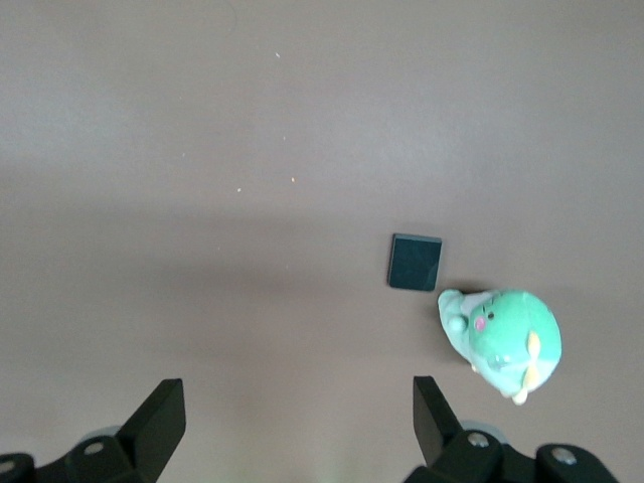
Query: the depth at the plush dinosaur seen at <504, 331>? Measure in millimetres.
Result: 445 mm.
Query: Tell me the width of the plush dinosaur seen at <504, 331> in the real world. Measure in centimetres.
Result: 14.4 cm.
